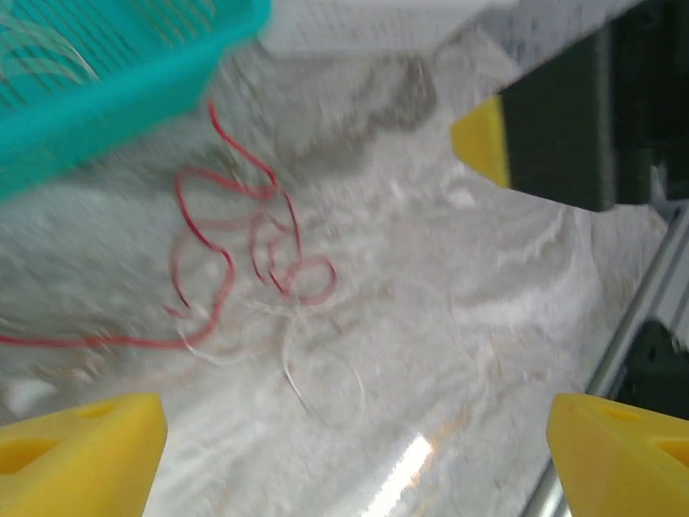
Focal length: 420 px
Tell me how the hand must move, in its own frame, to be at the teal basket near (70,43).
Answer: Left by 217 mm, up by 83 mm and forward by 286 mm.
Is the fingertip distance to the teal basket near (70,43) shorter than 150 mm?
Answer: Nope.
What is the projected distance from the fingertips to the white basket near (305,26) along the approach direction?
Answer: About 320 mm.
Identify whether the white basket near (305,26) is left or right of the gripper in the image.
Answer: Left.
